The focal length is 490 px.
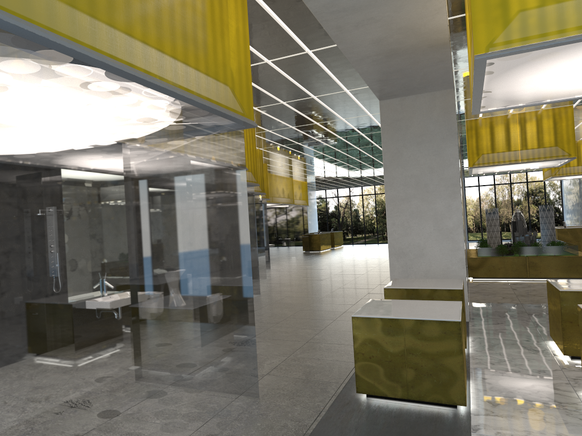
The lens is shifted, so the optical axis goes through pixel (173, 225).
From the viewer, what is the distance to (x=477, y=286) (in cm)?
1642

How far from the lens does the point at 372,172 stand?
35192 millimetres

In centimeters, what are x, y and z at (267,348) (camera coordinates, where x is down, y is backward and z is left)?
(244, -959, -187)

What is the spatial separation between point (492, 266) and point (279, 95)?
11.2 meters

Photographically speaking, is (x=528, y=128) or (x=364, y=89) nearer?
(x=364, y=89)

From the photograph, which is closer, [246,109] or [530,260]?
[246,109]

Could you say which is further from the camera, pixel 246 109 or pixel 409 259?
pixel 409 259

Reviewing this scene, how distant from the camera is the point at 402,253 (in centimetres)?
1177

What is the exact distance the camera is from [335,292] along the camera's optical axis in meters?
16.9

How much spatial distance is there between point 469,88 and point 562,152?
5.96m

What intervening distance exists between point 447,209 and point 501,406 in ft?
20.4

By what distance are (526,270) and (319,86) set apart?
11.3 meters

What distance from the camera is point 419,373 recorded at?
6.18m

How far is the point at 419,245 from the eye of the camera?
1157 cm

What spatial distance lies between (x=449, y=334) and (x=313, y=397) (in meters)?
1.96

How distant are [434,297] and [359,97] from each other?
22.9ft

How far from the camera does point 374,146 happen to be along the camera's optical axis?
2277 cm

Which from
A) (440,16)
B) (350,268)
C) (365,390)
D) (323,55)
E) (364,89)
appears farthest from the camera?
(350,268)

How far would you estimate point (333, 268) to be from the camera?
83.9ft

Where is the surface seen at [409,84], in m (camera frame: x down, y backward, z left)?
(-3.09, -10.66, -5.21)

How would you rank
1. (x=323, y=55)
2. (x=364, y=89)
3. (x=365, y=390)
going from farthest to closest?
(x=364, y=89)
(x=323, y=55)
(x=365, y=390)

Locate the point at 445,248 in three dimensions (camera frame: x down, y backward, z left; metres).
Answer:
(0.55, -11.29, -6.35)

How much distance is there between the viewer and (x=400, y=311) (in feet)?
21.8
